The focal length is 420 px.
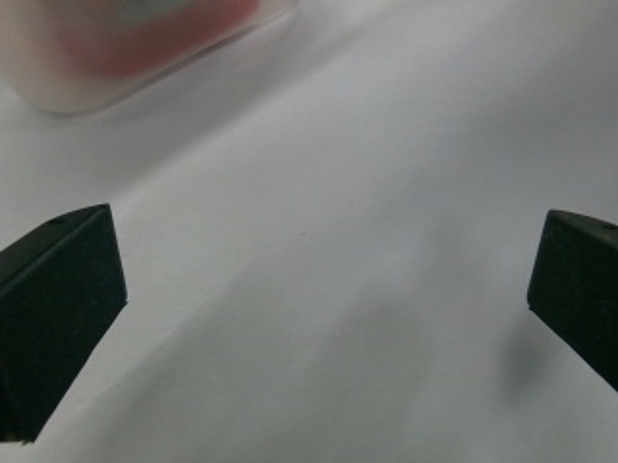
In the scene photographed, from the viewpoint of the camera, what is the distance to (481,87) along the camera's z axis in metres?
0.17

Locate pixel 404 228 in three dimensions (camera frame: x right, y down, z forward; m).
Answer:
(0.031, -0.001, 0.136)

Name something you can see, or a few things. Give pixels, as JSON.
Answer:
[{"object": "clear tub", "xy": [82, 66]}]

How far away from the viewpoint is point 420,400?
111 mm

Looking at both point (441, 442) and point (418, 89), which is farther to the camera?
point (418, 89)

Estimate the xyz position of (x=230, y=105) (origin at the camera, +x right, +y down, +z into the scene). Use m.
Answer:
(-0.031, -0.049, 0.162)

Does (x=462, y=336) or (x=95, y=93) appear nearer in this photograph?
(x=462, y=336)

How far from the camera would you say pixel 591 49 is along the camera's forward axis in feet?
0.57

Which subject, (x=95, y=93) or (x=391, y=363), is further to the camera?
(x=95, y=93)

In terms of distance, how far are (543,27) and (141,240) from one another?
185 millimetres

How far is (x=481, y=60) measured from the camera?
17.3 cm

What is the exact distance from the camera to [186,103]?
0.16 meters

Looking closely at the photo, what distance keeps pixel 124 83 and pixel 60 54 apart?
26 millimetres

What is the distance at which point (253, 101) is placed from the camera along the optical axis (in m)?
0.16

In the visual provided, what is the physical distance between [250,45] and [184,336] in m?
0.12

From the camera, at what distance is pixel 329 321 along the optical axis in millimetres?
122

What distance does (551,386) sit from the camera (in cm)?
11.3

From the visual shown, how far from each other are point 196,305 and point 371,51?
0.413 feet
